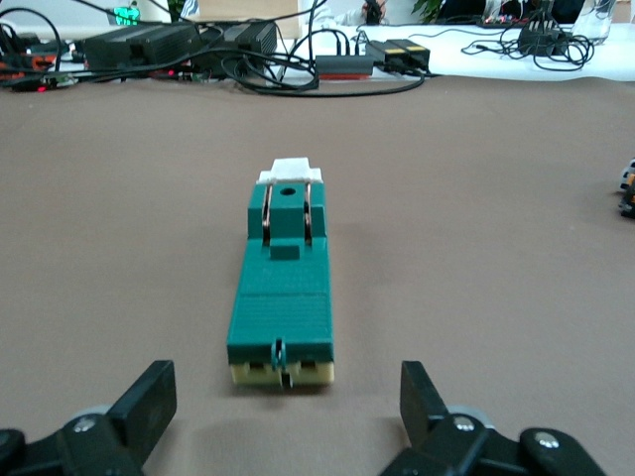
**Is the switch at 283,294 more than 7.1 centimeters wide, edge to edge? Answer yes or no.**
No

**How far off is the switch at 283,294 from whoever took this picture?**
17.4 centimeters

